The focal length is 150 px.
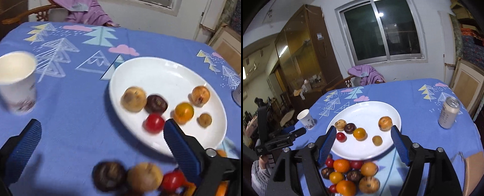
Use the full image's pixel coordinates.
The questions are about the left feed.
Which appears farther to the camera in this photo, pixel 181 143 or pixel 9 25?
pixel 9 25

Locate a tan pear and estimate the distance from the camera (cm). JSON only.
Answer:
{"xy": [133, 99], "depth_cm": 24.8}

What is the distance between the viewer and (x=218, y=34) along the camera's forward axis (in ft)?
4.13

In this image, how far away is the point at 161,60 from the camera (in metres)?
0.37

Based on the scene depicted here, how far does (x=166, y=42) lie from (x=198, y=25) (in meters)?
1.15

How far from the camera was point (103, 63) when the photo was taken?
359 mm

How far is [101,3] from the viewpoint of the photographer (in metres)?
1.13

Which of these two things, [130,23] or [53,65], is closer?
[53,65]

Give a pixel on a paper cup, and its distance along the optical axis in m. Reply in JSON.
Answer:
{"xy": [14, 83], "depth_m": 0.162}

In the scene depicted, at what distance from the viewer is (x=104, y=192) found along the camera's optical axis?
17.3cm

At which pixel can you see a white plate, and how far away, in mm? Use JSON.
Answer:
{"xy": [166, 68], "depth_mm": 367}

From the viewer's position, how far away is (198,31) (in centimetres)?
136.4

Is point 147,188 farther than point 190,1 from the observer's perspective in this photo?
No

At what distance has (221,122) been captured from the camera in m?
0.27

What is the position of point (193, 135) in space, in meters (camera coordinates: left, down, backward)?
(-0.138, 0.073, -0.259)

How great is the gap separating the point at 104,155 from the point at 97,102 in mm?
101

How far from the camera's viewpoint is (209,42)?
1.36m

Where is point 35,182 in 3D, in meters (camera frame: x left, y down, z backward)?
(0.103, 0.114, -0.154)

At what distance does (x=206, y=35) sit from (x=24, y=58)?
5.648ft

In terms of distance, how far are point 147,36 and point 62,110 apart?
40.9cm
